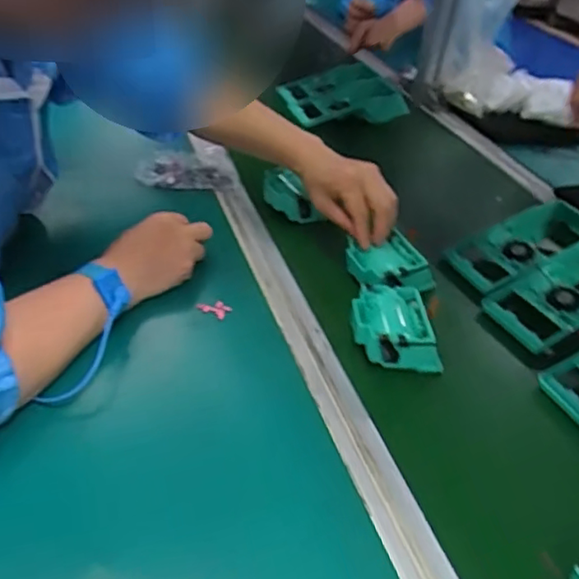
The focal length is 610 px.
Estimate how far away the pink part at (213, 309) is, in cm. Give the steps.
Edge pixels: (196, 304), (225, 317)
True size ≈ 2.9 cm
Size in the image = sqrt((225 - 196)^2 + (317 - 304)^2) = 32 px
Distance from the camera = focal length * true size / size in the image = 610 * 2.9 / 32 = 55.3 cm
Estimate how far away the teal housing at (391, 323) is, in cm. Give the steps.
Edge pixels: (351, 328), (432, 328)
True size ≈ 7.3 cm
Size in the image = 432 - 351 = 81 px
Distance from the camera = focal length * true size / size in the image = 610 * 7.3 / 81 = 55.0 cm
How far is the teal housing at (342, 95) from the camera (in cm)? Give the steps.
Edge pixels: (282, 99), (400, 91)
True size ≈ 20.5 cm
Size in the image = sqrt((400 - 282)^2 + (99 - 91)^2) = 118 px
Distance from the camera = focal length * true size / size in the image = 610 * 20.5 / 118 = 106.0 cm
